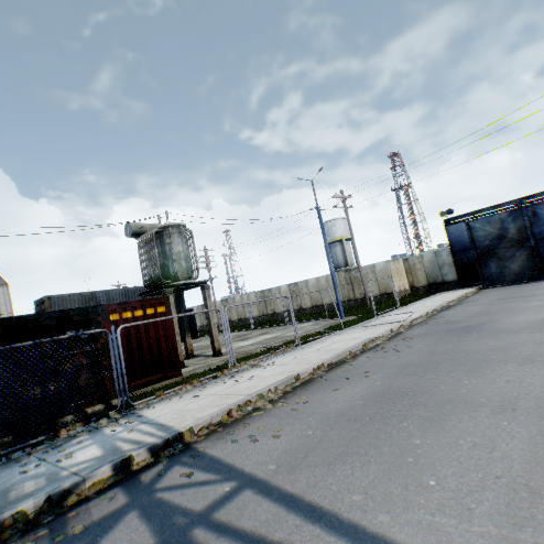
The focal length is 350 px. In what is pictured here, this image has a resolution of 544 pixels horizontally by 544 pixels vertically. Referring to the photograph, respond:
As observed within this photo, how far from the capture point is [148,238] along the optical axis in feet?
52.8

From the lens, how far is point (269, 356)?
1293 centimetres

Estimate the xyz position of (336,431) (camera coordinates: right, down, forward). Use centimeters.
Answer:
(101, 253, 571)

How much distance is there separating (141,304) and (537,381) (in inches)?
434

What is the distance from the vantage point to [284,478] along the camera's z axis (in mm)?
4516

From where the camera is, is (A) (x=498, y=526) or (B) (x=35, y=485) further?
(B) (x=35, y=485)

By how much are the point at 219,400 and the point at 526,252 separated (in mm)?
28732

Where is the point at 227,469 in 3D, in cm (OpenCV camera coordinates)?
(-65, 281, 506)

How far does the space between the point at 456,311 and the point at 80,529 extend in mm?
17780

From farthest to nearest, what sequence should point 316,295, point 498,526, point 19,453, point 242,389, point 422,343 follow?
point 316,295 > point 422,343 > point 242,389 > point 19,453 > point 498,526

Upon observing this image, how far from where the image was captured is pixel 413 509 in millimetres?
3482

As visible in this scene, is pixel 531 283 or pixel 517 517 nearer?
pixel 517 517

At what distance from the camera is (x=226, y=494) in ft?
14.3

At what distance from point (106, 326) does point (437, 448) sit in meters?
10.0

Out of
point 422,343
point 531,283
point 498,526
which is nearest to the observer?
point 498,526

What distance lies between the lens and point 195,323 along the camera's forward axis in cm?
3417

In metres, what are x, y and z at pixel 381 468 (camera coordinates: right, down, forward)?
(1.30, 2.35, 4.33)

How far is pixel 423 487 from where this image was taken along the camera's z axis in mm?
3806

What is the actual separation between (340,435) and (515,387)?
3171 millimetres

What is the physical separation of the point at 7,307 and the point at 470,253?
53708mm

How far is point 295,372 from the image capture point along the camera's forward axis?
31.9 ft

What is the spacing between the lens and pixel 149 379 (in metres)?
12.0

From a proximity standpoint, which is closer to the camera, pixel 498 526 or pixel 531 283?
pixel 498 526
